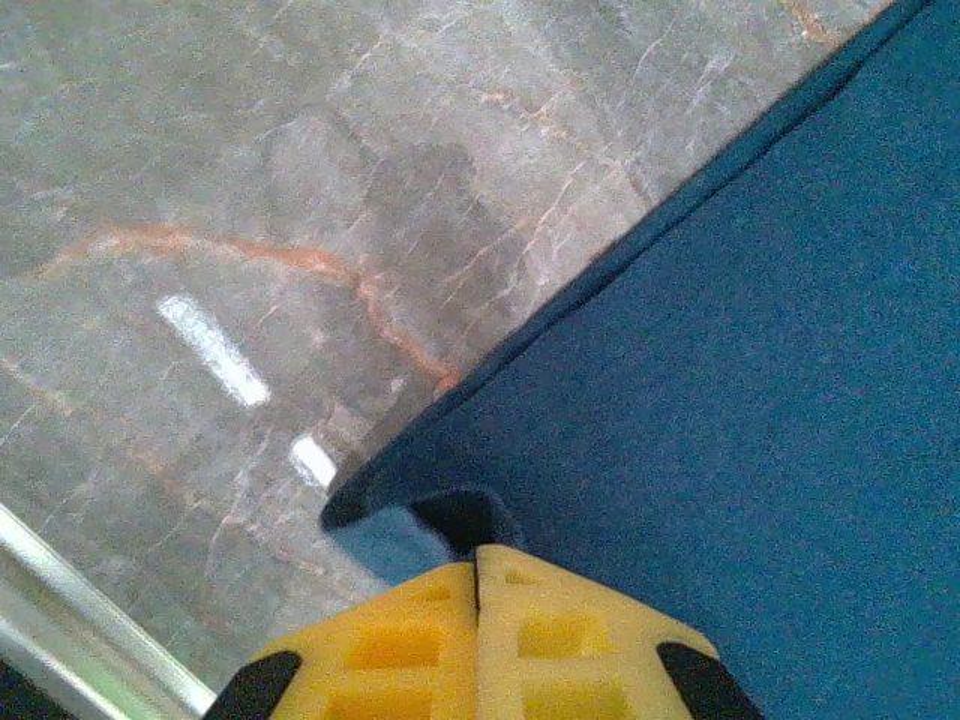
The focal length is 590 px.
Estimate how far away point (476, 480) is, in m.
0.172
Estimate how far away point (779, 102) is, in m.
0.152
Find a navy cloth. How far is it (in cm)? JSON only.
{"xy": [717, 431], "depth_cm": 17.6}
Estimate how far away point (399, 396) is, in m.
0.164
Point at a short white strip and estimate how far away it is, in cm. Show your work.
Location: (198, 329)
Opposite edges: (171, 297), (261, 402)
Apparent size = sqrt((261 - 171)^2 + (402 - 297)^2) = 138 px
True size ≈ 3.6 cm
Distance from the camera = focal length * true size / apparent size = 590 * 3.6 / 138 = 15.4 cm
